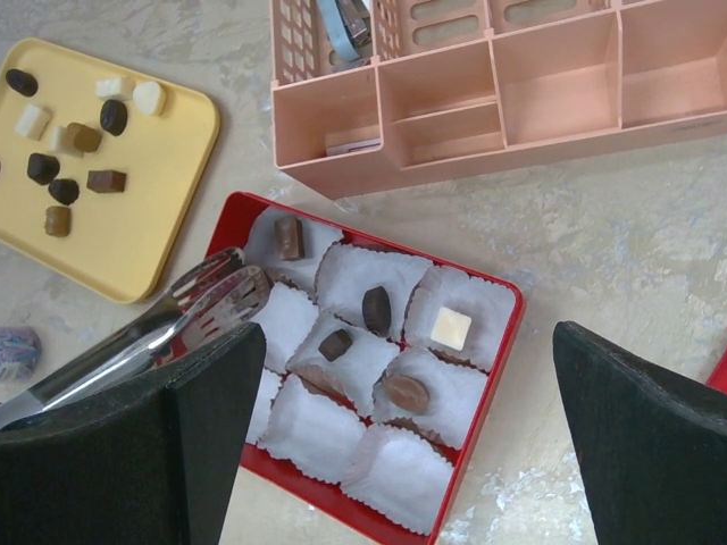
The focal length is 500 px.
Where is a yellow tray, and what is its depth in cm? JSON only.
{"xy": [110, 254], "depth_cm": 49.7}
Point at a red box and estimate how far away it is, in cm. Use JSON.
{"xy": [244, 207], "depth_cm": 41.5}
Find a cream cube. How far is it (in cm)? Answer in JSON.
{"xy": [451, 326], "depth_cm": 37.8}
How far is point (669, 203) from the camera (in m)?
0.36
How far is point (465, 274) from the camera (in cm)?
39.0
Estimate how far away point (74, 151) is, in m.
0.51
